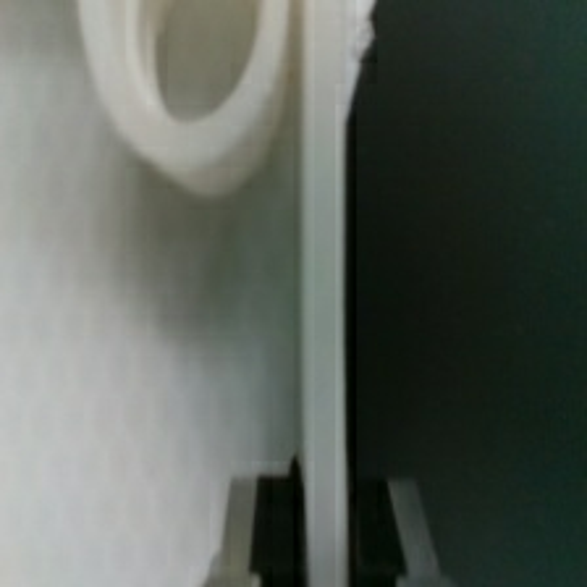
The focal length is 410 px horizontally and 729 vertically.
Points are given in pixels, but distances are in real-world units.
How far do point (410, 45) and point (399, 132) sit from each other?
1.3 cm

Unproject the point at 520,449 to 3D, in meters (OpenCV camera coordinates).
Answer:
(0.057, 0.023, 0.106)

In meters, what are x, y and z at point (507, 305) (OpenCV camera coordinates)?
(0.053, 0.002, 0.106)

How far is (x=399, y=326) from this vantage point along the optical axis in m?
0.11

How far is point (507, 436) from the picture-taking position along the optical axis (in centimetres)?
10.6

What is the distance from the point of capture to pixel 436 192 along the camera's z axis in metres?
0.11

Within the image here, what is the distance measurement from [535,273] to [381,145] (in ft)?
0.14

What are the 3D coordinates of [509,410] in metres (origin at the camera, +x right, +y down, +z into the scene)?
(0.054, 0.017, 0.106)

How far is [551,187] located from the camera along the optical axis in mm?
105

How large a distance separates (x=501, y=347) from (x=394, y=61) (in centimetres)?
5.0

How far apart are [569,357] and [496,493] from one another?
2.7 centimetres

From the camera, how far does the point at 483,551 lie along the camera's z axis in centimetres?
10.6

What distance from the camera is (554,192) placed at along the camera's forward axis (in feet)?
0.34

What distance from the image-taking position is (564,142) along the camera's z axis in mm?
105

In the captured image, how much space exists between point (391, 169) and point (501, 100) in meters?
0.03

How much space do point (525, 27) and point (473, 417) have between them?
58 millimetres

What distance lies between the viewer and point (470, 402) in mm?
106

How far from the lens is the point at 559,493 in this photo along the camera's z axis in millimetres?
105
